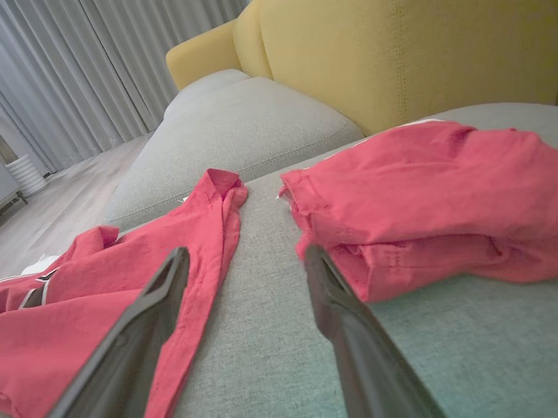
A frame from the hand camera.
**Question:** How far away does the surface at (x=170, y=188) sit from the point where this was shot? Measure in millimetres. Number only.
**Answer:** 530

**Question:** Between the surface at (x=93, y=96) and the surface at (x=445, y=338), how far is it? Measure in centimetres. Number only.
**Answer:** 384.4

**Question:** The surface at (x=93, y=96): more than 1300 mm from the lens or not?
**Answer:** Yep.

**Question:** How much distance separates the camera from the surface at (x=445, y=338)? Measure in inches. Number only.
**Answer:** 5.5

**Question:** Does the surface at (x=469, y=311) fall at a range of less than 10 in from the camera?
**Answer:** Yep.

